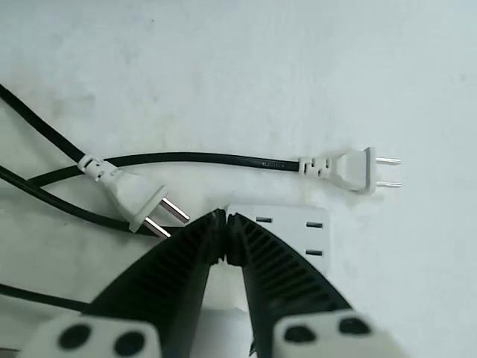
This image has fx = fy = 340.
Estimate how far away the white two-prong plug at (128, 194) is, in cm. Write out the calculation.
Real size ~ 1.8 cm
Edges: (115, 206), (148, 178)
Apparent size = sqrt((148 - 115)**2 + (206 - 178)**2) = 43 px
Depth = focal length * real size / apparent size = 340 * 1.8 / 43 = 14.2 cm
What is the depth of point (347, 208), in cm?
17.9
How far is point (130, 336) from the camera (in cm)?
7.2
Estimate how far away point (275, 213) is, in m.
0.152
